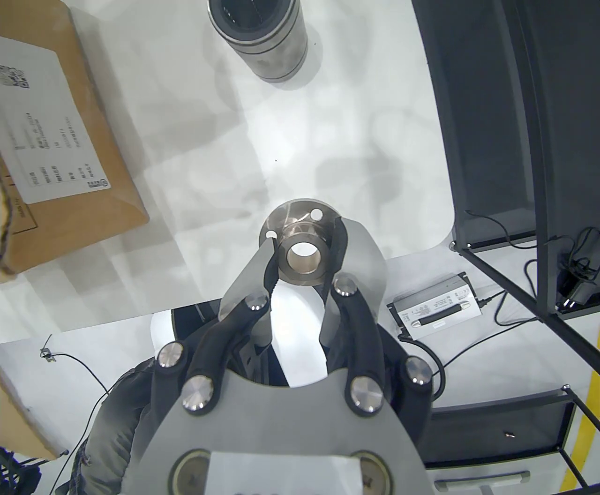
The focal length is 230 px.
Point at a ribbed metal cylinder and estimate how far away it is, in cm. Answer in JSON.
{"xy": [264, 38], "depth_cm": 11.8}
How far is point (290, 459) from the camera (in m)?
0.046
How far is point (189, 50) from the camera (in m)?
0.191
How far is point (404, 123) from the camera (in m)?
0.177
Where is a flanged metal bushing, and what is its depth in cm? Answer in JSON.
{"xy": [301, 213], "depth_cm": 12.7}
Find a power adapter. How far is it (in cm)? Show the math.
Location: (435, 305)
Endpoints: (400, 322), (474, 292)
Size in pixels = √((474 - 400)² + (322 - 292)²) = 80 px
True size ≈ 25.9 cm
Depth = focal length × true size / size in pixels = 230 × 25.9 / 80 = 74.5 cm
